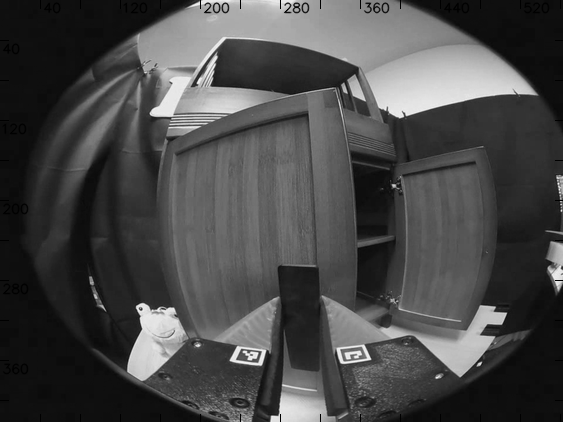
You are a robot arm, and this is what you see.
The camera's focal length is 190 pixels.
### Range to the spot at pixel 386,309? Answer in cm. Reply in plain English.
The spot at pixel 386,309 has a depth from the camera of 45.0 cm.

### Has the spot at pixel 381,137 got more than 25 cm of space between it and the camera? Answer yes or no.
yes

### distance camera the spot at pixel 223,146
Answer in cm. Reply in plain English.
As far as I can tell, the spot at pixel 223,146 is 19.1 cm from the camera.

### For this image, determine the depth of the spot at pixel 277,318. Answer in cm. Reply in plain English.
Measured from the camera, the spot at pixel 277,318 is 10.0 cm away.

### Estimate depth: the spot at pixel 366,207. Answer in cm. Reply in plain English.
Looking through the camera, the spot at pixel 366,207 is about 53.9 cm away.

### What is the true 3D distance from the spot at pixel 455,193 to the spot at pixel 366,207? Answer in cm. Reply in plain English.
The Euclidean distance from the spot at pixel 455,193 to the spot at pixel 366,207 measures 29.5 cm.

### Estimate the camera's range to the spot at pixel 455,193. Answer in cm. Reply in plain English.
Relative to the camera, the spot at pixel 455,193 sits at a depth of 26.1 cm.

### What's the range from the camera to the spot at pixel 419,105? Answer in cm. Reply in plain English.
The z-distance from the camera to the spot at pixel 419,105 is 86.2 cm.

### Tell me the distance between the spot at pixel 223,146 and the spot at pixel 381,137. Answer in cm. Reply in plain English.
The estimated distance from the spot at pixel 381,137 to the spot at pixel 223,146 is 41.0 cm.

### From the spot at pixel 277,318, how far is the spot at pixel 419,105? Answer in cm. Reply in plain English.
The vector from the spot at pixel 277,318 to the spot at pixel 419,105 has a length of 155.8 cm.

